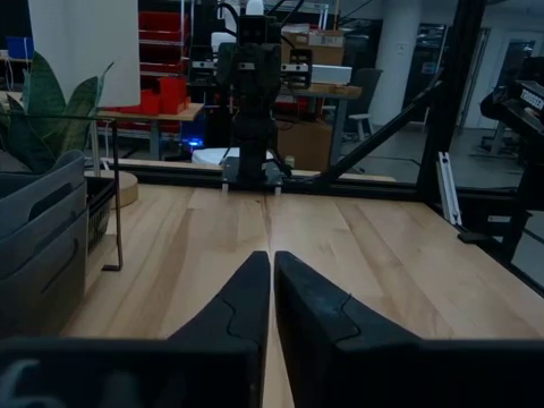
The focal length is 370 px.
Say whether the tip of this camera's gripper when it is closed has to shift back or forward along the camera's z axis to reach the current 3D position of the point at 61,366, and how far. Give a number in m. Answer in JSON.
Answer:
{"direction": "back", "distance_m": 0.078}

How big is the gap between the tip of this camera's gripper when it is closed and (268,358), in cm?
25.4

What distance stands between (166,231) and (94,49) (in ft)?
0.949

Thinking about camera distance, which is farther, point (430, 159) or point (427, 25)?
point (427, 25)

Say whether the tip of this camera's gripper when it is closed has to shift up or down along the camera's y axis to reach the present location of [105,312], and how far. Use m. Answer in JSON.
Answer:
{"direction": "down", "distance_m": 0.092}

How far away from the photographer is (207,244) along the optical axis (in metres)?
0.540

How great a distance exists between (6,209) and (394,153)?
12.728 feet

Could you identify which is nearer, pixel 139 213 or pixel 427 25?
pixel 139 213

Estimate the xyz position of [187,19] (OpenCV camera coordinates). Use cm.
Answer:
(-99.2, -215.2, 422.6)

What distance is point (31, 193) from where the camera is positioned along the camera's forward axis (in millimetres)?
204

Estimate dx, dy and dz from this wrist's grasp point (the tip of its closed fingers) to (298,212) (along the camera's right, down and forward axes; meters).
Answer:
(0.048, -0.004, 0.597)

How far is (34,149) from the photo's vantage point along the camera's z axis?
418mm

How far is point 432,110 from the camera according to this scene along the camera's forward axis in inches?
30.48

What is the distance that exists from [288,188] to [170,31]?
4.161 m

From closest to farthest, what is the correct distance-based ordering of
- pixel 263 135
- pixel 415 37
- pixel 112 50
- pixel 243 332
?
1. pixel 243 332
2. pixel 112 50
3. pixel 263 135
4. pixel 415 37

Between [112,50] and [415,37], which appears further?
[415,37]

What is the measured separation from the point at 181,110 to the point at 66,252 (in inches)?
87.48

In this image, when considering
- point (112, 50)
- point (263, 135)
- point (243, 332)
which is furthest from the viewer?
point (263, 135)

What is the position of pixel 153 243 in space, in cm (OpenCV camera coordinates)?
(-17.4, 5.7, 52.4)

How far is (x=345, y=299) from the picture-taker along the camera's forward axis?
75 mm

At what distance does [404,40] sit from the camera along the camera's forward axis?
4.485 m

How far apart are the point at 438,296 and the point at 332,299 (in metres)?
0.453

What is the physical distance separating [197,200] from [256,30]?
0.323 meters

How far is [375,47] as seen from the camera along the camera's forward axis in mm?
4561

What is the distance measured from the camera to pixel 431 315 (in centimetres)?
43.0

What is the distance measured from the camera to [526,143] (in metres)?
0.841

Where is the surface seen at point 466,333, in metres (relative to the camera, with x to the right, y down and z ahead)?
(0.207, 0.139, 0.405)
